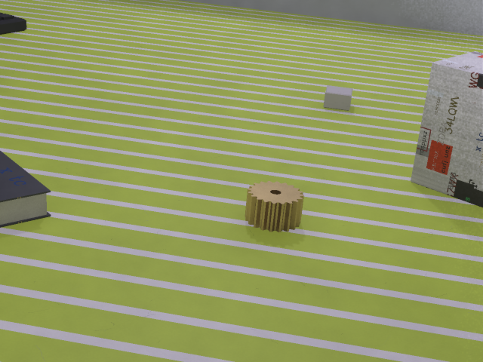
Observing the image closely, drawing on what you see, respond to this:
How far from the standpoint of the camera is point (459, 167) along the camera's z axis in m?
0.533

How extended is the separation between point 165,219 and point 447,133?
20.6 centimetres

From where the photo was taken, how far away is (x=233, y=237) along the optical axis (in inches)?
17.91

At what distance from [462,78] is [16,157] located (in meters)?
0.311

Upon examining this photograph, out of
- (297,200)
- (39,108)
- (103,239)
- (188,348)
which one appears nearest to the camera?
(188,348)

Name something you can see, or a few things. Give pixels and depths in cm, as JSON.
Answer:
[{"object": "gear", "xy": [274, 206], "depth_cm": 46.0}]

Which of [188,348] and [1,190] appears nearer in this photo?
[188,348]

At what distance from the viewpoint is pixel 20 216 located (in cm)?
44.9

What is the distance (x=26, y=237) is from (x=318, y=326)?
0.569ft

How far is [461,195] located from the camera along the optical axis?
53.7 cm

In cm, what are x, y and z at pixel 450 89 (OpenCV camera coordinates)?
(14.2, -6.2, 52.3)

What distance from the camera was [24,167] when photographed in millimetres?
527

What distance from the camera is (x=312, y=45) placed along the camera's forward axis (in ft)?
3.160

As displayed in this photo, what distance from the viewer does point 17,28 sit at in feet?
2.926

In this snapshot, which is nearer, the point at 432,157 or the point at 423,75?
the point at 432,157

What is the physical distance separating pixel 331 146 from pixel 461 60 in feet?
0.419

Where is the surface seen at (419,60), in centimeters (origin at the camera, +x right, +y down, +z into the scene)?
(21.7, -14.6, 93.6)

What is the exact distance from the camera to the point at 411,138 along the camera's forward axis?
2.153 feet
